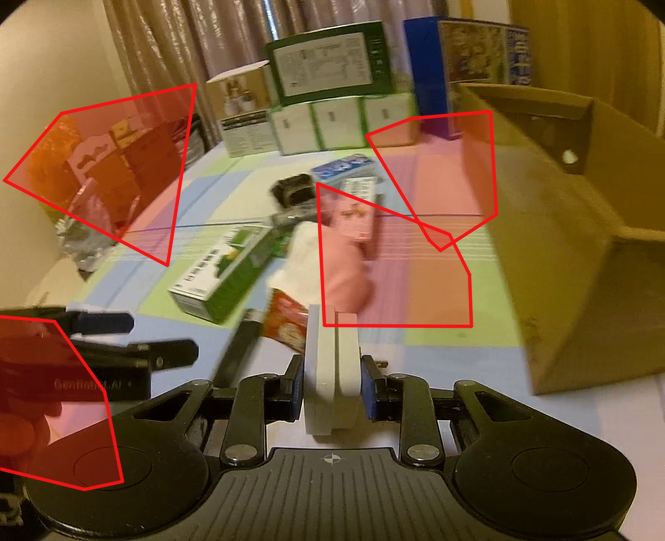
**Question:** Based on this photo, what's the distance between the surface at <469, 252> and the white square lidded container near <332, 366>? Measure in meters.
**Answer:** 0.218m.

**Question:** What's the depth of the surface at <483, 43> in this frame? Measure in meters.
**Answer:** 0.375m.

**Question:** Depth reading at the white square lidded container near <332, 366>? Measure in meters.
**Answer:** 0.123m.

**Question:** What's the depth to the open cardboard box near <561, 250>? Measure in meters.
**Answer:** 0.129m.

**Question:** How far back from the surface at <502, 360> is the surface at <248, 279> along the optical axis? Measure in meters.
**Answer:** 0.109m.

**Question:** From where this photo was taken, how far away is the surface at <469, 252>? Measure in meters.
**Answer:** 0.282m.

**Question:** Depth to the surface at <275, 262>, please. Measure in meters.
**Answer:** 0.330m.

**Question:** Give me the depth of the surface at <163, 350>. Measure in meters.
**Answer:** 0.164m.

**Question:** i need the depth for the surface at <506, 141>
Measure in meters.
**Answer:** 0.188m.

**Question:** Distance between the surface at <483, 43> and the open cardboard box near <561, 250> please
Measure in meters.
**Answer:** 0.508m.

